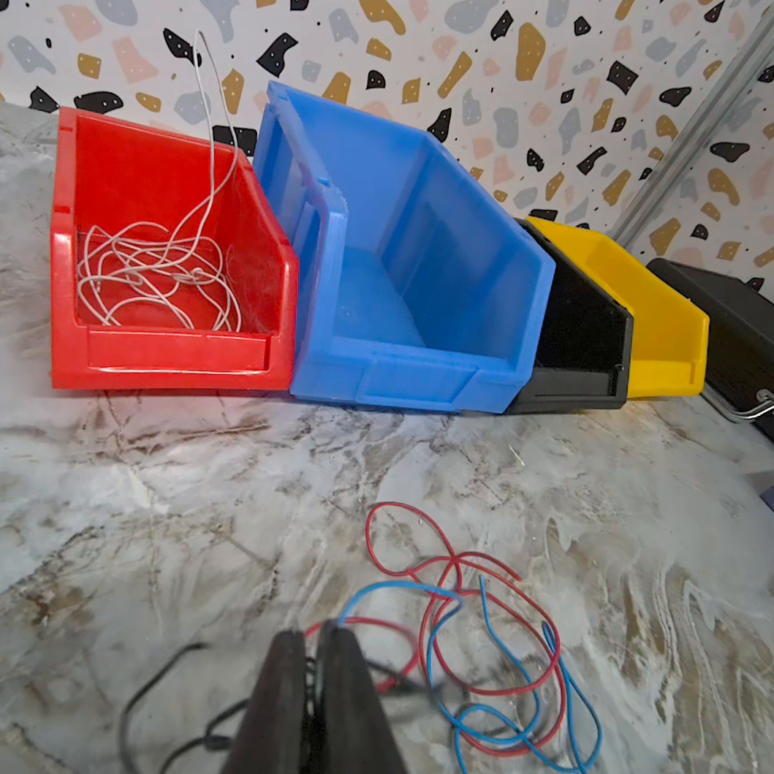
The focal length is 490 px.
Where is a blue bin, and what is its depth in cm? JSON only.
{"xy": [424, 273], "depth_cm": 40.8}
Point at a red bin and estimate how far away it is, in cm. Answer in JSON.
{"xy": [131, 172], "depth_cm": 33.1}
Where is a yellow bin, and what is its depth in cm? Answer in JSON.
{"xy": [668, 322], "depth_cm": 45.6}
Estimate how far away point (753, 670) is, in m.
0.28
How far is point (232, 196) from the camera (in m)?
0.34
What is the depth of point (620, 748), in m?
0.22
